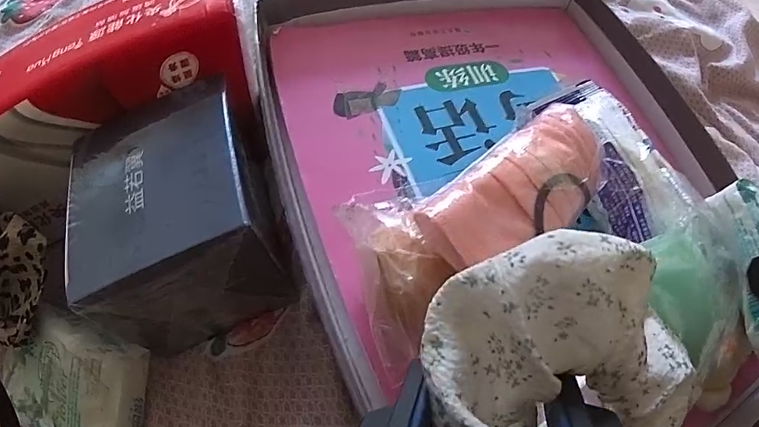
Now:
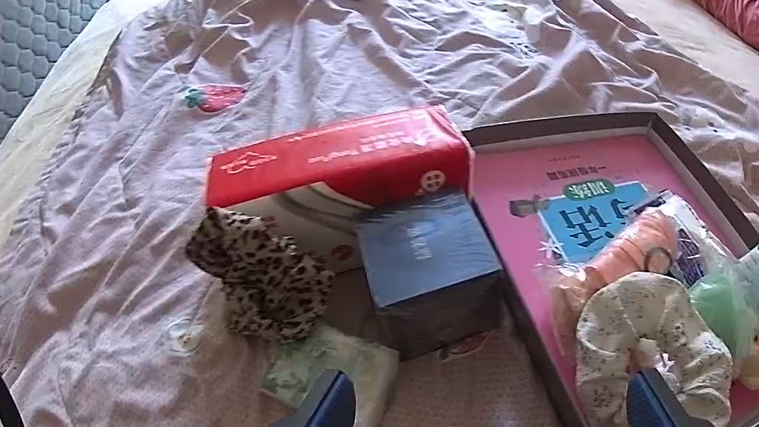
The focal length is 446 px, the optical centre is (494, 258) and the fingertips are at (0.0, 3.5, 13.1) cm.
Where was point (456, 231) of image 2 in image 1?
[189, 157]
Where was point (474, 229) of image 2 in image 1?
[218, 153]
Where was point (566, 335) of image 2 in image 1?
[388, 331]
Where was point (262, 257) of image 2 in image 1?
out of view
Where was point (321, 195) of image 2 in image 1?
[29, 120]
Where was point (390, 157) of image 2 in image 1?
[116, 43]
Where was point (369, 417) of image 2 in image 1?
out of view
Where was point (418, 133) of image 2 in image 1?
out of view
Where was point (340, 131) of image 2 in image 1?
[83, 16]
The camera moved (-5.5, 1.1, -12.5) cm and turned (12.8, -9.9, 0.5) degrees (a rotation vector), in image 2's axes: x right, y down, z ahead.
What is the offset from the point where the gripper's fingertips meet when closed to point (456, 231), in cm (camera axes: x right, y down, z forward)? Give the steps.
Same point in image 1: (189, 157)
Lens distortion: too large to triangulate
Depth by eye: about 26.6 cm
Right of the camera = (x - centre x) * depth / focal length = (456 - 494) * 26.6 / 446 = -2.3 cm
Down from the camera = (y - centre y) * depth / focal length = (231 - 258) * 26.6 / 446 = -1.6 cm
Offset = (right, down, depth) - fingertips = (-2.3, -1.6, 26.6) - (0.0, 3.5, 13.1) = (-2.3, -5.1, 13.5) cm
Between the fingers? no
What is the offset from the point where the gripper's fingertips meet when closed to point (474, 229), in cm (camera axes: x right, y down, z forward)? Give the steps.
Same point in image 1: (218, 153)
Lens distortion: too large to triangulate
Depth by eye: about 26.7 cm
Right of the camera = (x - centre x) * depth / focal length = (474 - 494) * 26.7 / 446 = -1.2 cm
Down from the camera = (y - centre y) * depth / focal length = (229 - 258) * 26.7 / 446 = -1.7 cm
Offset = (right, down, depth) - fingertips = (-1.2, -1.7, 26.7) - (0.0, 3.5, 13.1) = (-1.2, -5.2, 13.6) cm
Between the fingers? no
